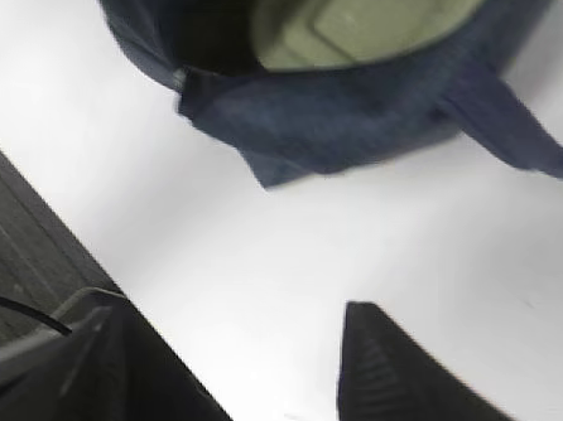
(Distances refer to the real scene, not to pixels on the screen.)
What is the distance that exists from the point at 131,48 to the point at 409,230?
16.1 cm

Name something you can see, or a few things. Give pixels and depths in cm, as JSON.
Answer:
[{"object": "bag", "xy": [335, 125], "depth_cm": 17.8}]

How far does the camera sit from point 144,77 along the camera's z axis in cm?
36.8

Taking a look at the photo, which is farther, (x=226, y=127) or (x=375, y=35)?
(x=375, y=35)

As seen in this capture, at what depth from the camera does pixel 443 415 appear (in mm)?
81

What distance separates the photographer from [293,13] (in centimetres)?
26.2

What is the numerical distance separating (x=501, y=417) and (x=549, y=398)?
23.5cm

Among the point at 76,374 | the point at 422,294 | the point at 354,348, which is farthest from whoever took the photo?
the point at 422,294

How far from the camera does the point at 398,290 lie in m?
0.31

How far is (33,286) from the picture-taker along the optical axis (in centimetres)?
117.9

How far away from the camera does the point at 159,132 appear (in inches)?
14.06

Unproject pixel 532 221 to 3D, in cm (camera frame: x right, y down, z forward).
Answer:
(12.0, 0.5, 31.0)

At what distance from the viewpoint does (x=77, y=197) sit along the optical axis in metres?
0.36

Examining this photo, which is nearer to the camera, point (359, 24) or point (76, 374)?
point (76, 374)

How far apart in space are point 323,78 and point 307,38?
2.92 inches

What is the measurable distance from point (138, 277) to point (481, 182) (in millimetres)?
187

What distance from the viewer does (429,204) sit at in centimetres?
32.0

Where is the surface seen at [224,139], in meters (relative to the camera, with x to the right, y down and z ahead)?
(-0.019, -0.024, 0.203)
